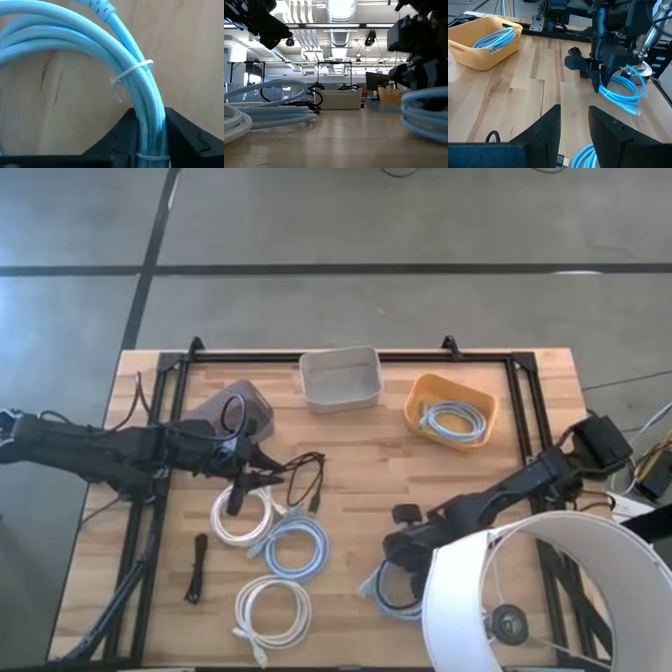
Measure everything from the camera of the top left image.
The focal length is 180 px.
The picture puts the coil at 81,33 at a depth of 10.1 cm.
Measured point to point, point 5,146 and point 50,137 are 3.2 cm apart.
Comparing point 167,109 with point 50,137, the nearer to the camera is point 167,109.
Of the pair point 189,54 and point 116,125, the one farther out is point 189,54.
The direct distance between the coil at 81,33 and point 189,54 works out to 6.7 cm.
